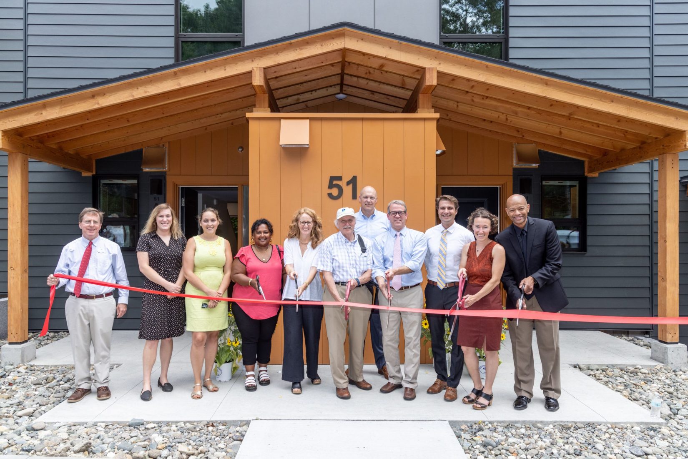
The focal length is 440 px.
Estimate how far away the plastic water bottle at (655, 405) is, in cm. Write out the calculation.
Opposite edges: (657, 393), (654, 418)
Real size: about 18.8 cm
Size in pixels = sqrt((657 - 654)^2 + (418 - 393)^2) = 25 px
Depth = focal length * real size / size in pixels = 440 * 18.8 / 25 = 330.9 cm
